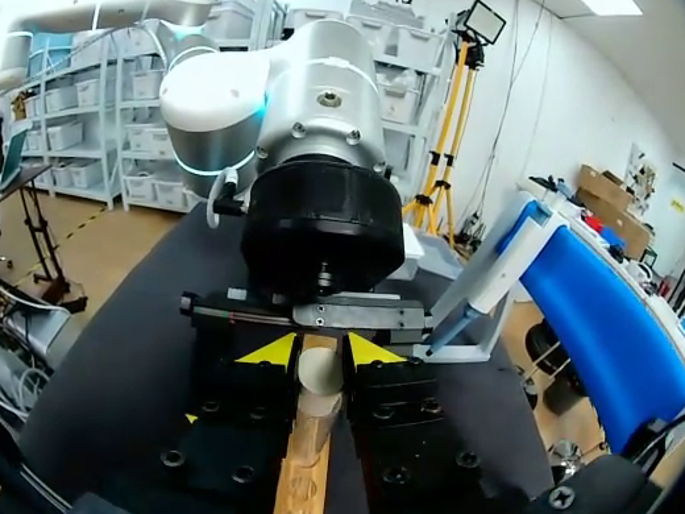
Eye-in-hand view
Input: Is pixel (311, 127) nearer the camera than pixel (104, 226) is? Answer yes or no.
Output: yes
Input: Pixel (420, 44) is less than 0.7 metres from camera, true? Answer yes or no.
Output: no
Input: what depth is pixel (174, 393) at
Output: It's roughly 0.26 metres from the lens.
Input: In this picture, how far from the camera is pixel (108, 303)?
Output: The depth is 0.33 metres.
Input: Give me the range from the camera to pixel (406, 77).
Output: It's roughly 1.27 metres from the lens.
